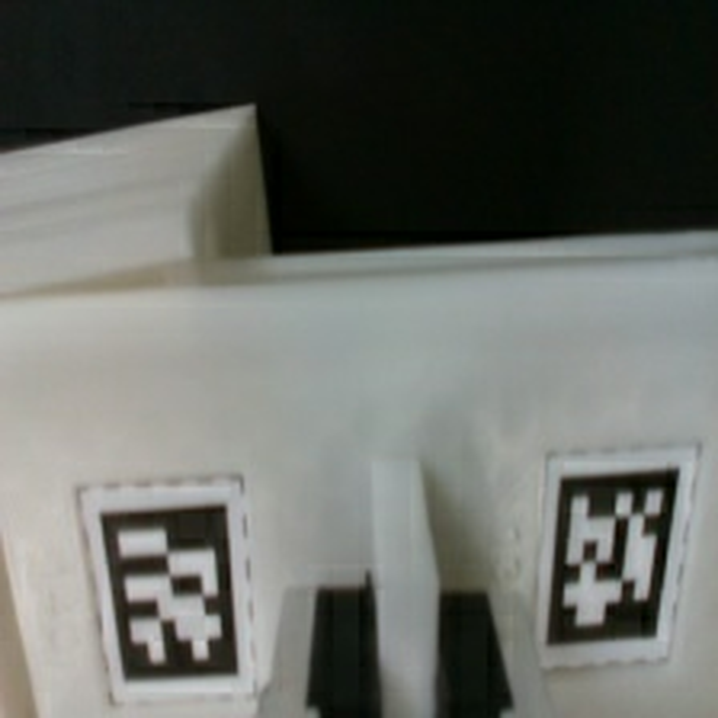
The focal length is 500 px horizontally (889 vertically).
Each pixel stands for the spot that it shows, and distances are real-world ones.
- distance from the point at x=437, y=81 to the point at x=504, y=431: 5.1 cm.
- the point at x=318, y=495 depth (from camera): 10.6 cm.
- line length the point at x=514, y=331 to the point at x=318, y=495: 4.4 cm.
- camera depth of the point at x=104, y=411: 10.0 cm.
